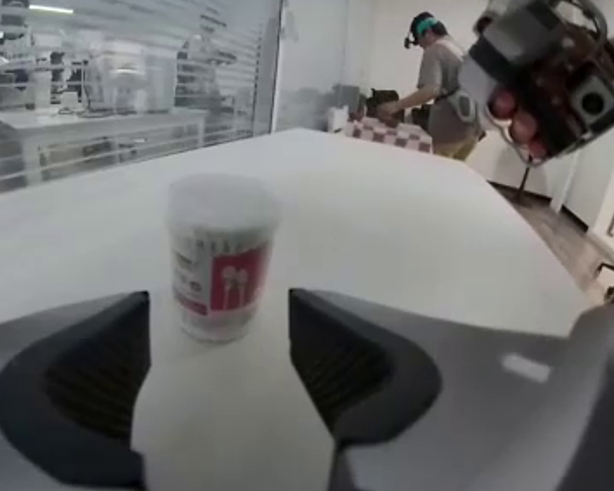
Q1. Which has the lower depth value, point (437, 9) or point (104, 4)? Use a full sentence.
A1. Of point (437, 9) and point (104, 4), nearest the camera position is point (104, 4).

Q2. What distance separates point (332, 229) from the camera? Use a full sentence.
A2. The picture puts point (332, 229) at a depth of 307mm.

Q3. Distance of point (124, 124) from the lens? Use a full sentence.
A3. Seen from the camera, point (124, 124) lies at a depth of 297mm.

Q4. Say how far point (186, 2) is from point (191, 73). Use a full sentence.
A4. The direct distance between point (186, 2) and point (191, 73) works out to 137mm.

